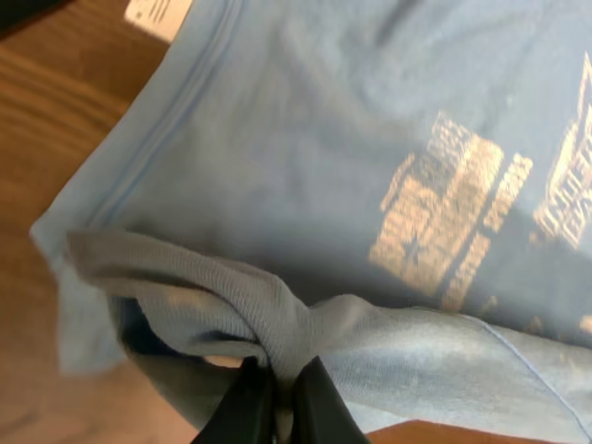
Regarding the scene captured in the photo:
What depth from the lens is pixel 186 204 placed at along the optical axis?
0.636 feet

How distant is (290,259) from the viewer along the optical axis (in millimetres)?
211

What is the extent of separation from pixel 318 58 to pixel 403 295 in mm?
135

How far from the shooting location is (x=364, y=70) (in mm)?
200

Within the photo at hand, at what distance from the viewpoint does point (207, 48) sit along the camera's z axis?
0.598 ft

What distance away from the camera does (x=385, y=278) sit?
224 millimetres

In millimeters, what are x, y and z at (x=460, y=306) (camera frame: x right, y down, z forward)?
(97, 50, 238)

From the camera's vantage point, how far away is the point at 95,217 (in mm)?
186

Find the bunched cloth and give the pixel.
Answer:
[259, 308]

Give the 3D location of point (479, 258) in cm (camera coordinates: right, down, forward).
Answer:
(10.6, 2.1, 23.4)

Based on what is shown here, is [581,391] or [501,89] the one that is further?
[581,391]

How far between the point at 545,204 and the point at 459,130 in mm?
73

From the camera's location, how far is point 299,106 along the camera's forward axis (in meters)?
0.197

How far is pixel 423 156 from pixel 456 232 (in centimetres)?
4.9

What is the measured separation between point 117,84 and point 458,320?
21.3cm

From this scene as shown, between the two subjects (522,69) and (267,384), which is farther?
(522,69)

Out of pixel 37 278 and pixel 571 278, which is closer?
pixel 37 278

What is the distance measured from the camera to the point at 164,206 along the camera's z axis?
0.192m
